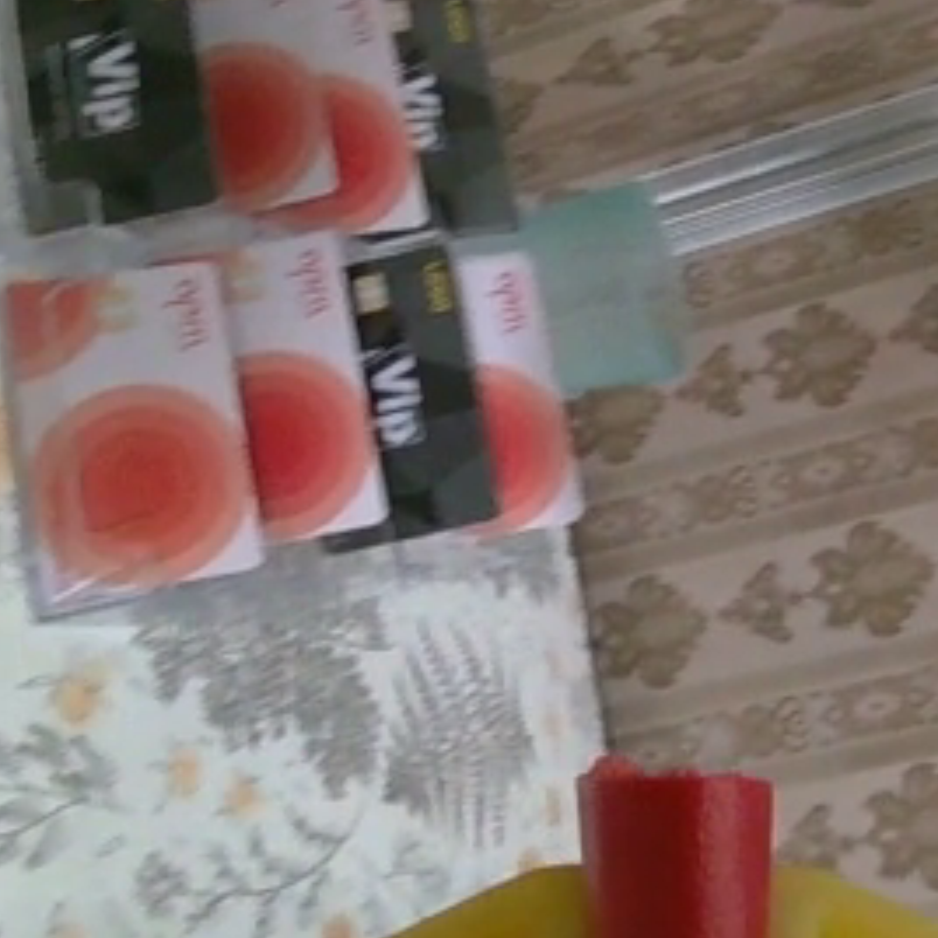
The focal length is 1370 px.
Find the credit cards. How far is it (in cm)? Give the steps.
Pixel: (281, 281)
Endpoints: (279, 235), (328, 532)
Apparent size = √((328 − 279)² + (532 − 235)²) = 301 px
True size ≈ 8.7 cm
Depth = focal length × true size ÷ apparent size = 1370 × 8.7 ÷ 301 = 39.6 cm
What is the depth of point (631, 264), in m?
0.500
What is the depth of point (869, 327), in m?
0.828
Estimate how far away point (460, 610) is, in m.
0.607
